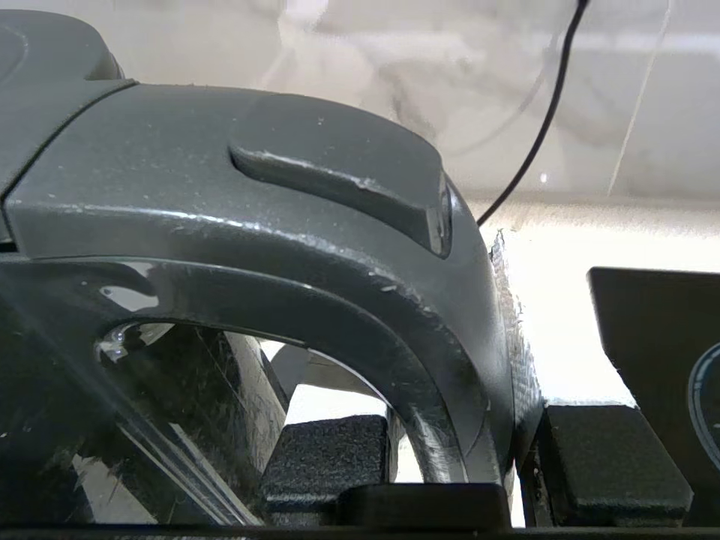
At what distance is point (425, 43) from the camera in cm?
42.8

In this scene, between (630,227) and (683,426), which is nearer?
(683,426)

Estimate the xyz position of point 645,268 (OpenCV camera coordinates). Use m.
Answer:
(0.309, -0.001, 0.505)

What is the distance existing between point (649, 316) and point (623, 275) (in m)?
0.058

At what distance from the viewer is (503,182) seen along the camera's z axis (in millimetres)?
514

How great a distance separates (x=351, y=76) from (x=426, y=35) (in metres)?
0.078

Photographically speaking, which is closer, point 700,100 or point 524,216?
point 700,100

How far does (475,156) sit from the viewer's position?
0.498 meters

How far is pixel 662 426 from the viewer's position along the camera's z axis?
383 mm

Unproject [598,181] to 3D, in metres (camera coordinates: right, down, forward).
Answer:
(0.251, -0.093, 0.496)

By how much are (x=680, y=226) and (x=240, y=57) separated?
48.7cm

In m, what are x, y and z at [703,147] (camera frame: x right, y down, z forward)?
(0.337, -0.121, 0.453)

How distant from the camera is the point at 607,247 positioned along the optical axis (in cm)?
52.7

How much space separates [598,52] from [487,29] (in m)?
0.099

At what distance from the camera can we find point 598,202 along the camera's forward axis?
51.4cm

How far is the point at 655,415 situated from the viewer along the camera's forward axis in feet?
1.279

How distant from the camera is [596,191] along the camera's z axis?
505mm

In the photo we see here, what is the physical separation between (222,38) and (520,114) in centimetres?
28.3

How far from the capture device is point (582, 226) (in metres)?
0.529

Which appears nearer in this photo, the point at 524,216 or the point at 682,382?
the point at 682,382

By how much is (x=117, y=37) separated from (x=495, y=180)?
386mm
